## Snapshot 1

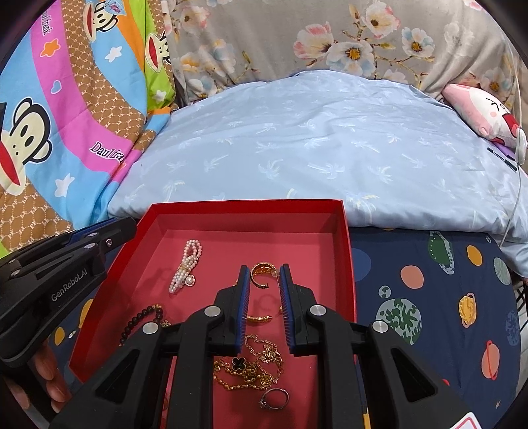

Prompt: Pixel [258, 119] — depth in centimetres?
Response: 45.2

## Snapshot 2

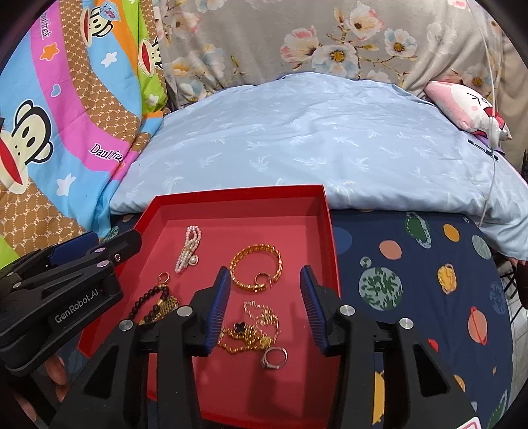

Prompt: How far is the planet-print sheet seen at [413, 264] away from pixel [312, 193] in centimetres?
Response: 15.2

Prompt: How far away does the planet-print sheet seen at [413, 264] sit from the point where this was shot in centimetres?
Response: 19.0

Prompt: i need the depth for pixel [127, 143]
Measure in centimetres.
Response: 41.7

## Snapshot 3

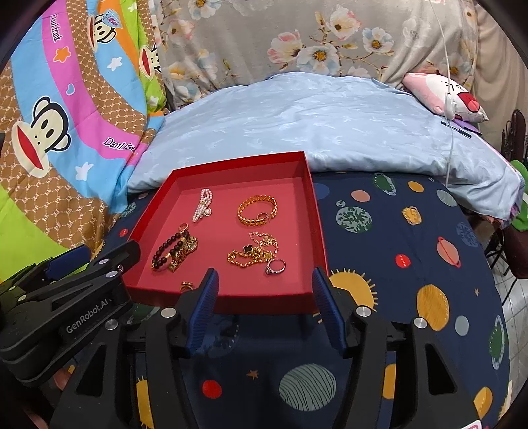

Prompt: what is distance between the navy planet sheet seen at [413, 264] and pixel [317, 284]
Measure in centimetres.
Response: 17.4

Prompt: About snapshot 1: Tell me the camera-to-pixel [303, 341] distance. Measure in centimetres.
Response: 6.5

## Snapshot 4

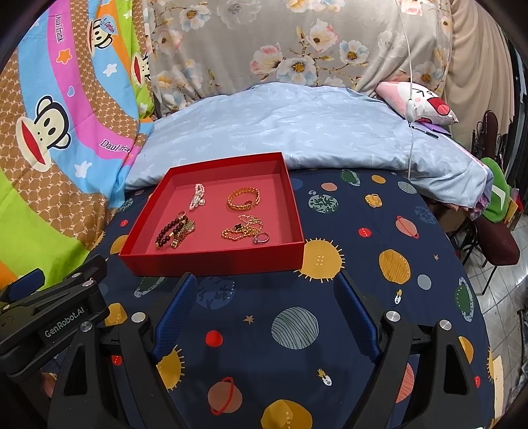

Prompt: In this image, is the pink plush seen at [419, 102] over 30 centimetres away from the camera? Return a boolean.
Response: true

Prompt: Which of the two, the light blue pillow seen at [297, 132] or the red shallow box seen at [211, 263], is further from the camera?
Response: light blue pillow

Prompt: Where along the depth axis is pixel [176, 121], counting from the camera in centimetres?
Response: 74.5

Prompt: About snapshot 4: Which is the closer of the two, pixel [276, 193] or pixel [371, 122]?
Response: pixel [276, 193]

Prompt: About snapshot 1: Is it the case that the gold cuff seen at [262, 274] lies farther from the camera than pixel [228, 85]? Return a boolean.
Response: false

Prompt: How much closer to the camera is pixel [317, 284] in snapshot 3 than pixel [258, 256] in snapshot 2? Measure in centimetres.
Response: 12.7

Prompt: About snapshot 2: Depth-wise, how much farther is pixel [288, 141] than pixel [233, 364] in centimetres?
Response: 21.2

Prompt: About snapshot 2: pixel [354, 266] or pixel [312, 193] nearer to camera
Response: pixel [354, 266]

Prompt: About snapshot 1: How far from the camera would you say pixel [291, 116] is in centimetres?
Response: 44.1

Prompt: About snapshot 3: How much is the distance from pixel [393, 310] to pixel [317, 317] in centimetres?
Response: 8.1

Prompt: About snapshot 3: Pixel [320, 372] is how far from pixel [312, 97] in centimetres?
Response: 78.1

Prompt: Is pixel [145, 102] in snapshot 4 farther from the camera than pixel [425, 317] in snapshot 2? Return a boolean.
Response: true

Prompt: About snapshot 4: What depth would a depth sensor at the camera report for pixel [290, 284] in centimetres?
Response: 23.1

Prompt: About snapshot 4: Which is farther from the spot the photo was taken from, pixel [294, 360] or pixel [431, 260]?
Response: pixel [431, 260]

